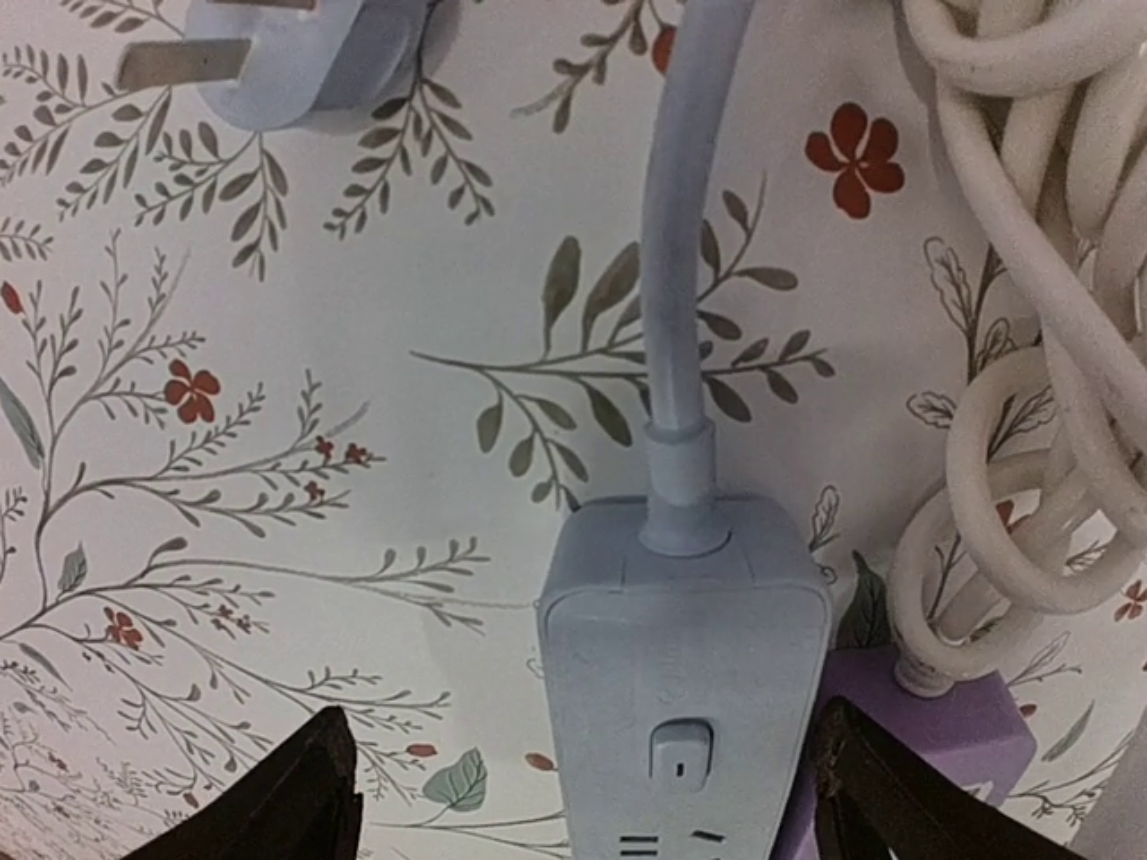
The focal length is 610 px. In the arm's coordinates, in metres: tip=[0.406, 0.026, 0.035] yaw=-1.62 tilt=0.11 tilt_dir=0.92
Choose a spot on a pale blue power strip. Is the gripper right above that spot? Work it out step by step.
Pale blue power strip: at (690, 663)
Where the gripper would land: (583, 741)
Error right in the image ≈ 0.016 m
Error up in the image ≈ 0.020 m
Image right, in the arm's axes = (cos(yaw), sin(yaw)) = (cos(-1.62), sin(-1.62)) = (-0.049, -0.999)
Image up, in the arm's axes = (-sin(yaw), cos(yaw)) = (0.999, -0.049)
Move = error right * image right + error up * image up = 0.016 * (-0.049, -0.999) + 0.020 * (0.999, -0.049) = (0.019, -0.017) m
New position = tip + move = (0.406, 0.026) + (0.019, -0.017) = (0.425, 0.009) m
Distance to move = sqrt(0.019^2 + (-0.017)^2) = 0.025 m
Lined up (within 0.02 m)? 0.025 >= 0.02, so no
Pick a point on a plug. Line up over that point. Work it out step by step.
Plug: at (298, 54)
Where the gripper would land: (583, 741)
Error right in the image ≈ -0.036 m
Error up in the image ≈ 0.106 m
Image right, in the arm's axes = (cos(yaw), sin(yaw)) = (cos(-1.62), sin(-1.62)) = (-0.049, -0.999)
Image up, in the arm's axes = (-sin(yaw), cos(yaw)) = (0.999, -0.049)
Move = error right * image right + error up * image up = -0.036 * (-0.049, -0.999) + 0.106 * (0.999, -0.049) = (0.108, 0.031) m
New position = tip + move = (0.406, 0.026) + (0.108, 0.031) = (0.514, 0.057) m
Distance to move = sqrt(0.108^2 + 0.031^2) = 0.112 m
Lined up to begin with (within 0.02 m)? 0.112 >= 0.02, so no
